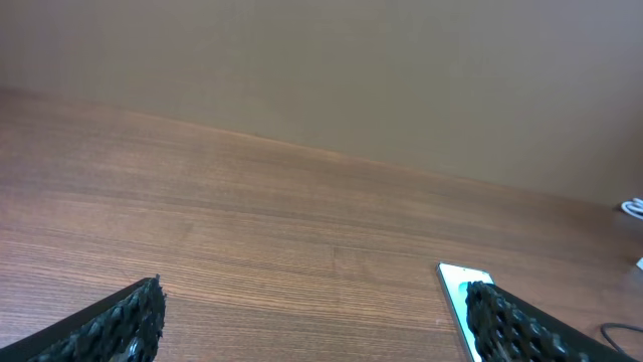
Which of the surface at (383, 96) and the surface at (123, 254) is at the front, depth-wise?
a) the surface at (123, 254)
b) the surface at (383, 96)
-> a)
Could you check if the surface at (89, 322) is closer to the camera than 5.1 in?
a) No
b) Yes
-> b)
How far does the camera sit from the surface at (588, 177)?
a) 28.1 in
b) 41.8 in
c) 18.9 in
d) 12.7 in
-> a)
